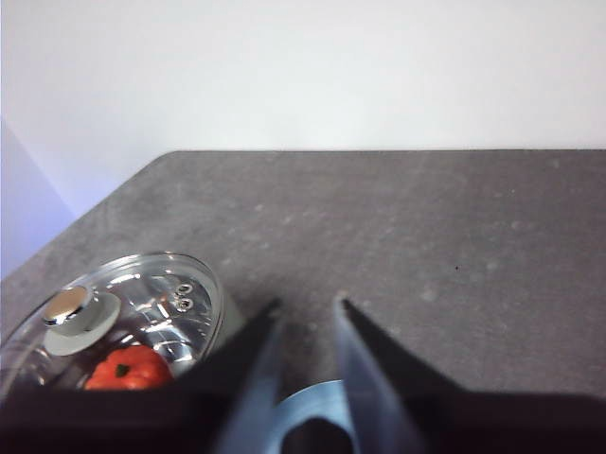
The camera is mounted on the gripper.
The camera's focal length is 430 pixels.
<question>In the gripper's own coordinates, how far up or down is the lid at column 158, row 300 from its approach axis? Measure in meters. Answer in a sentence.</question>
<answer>Move the gripper 0.179 meters down.</answer>
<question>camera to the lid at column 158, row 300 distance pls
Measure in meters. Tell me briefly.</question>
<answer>Roughly 0.479 meters from the viewpoint.</answer>
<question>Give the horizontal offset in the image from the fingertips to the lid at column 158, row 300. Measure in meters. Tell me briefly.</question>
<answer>0.169 meters to the left.</answer>
